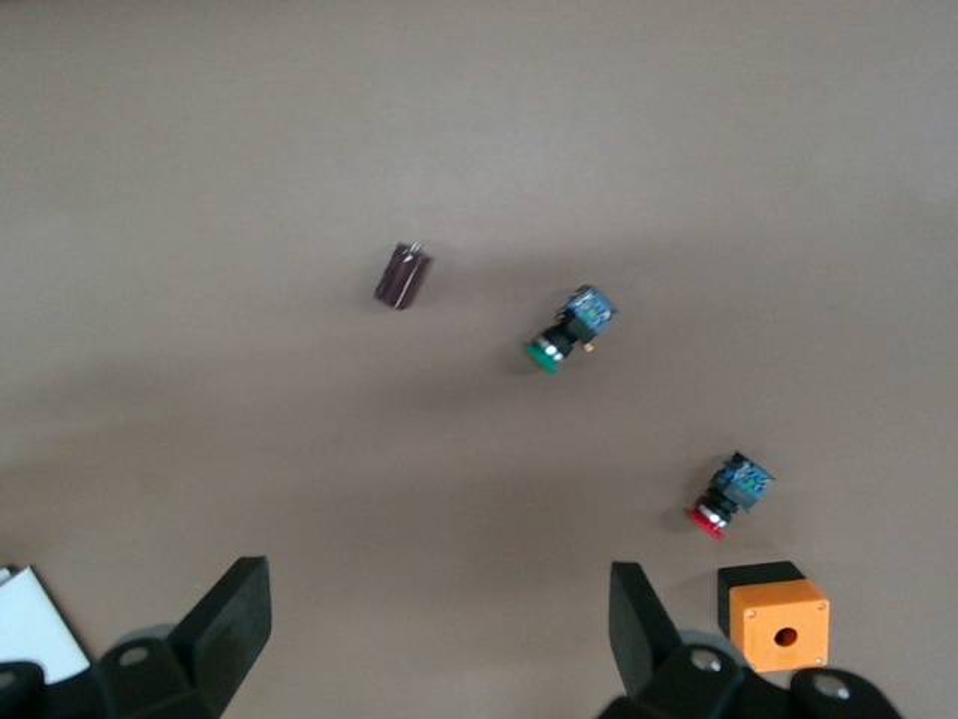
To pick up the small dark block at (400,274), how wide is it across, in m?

0.033

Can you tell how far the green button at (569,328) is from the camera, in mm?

496

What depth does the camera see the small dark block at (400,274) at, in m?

0.485

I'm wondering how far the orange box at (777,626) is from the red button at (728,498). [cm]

12.2

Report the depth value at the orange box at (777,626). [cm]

52.1

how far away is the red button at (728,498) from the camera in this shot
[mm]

535

